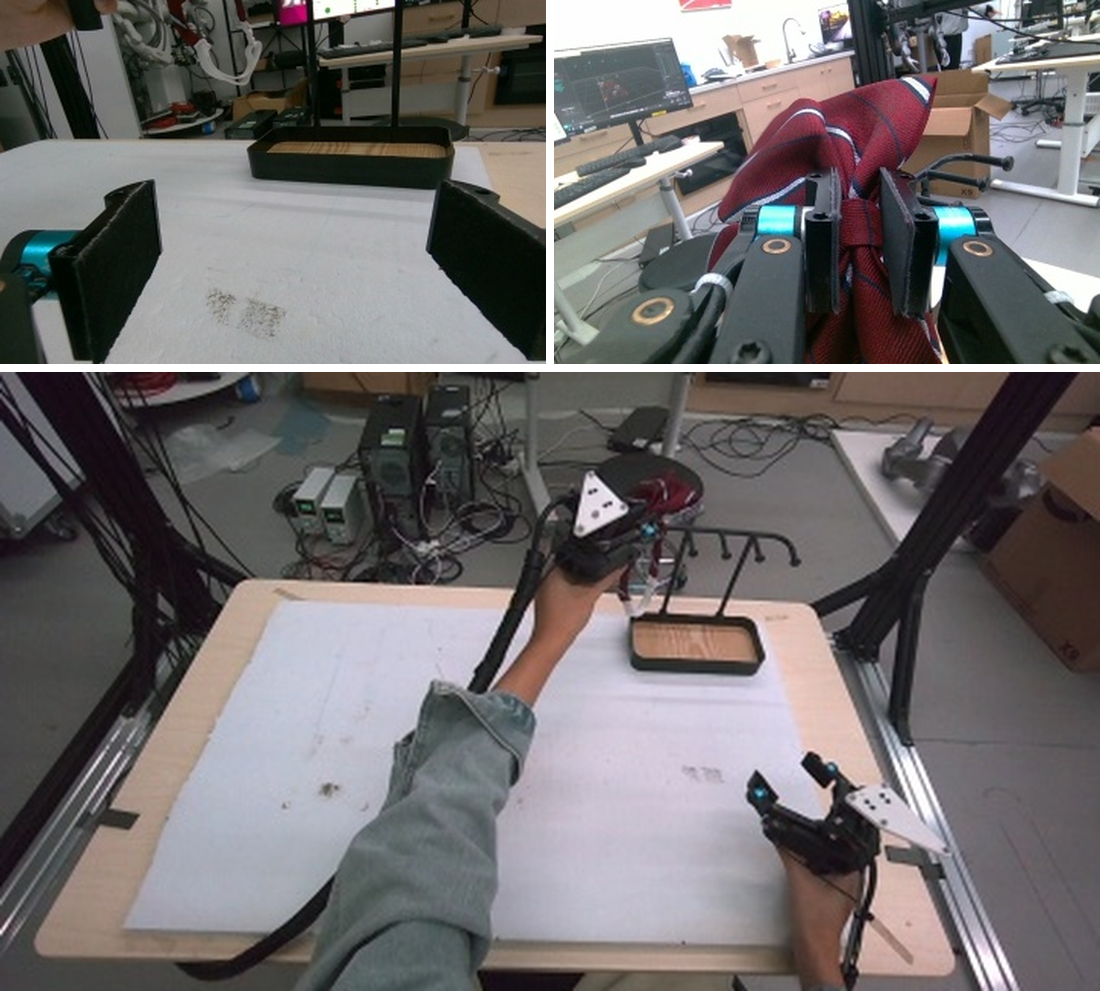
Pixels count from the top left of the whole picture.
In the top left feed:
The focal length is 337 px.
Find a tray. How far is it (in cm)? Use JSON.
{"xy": [352, 167], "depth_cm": 31.2}
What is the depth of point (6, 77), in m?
1.80
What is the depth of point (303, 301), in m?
0.20
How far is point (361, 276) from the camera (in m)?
0.21
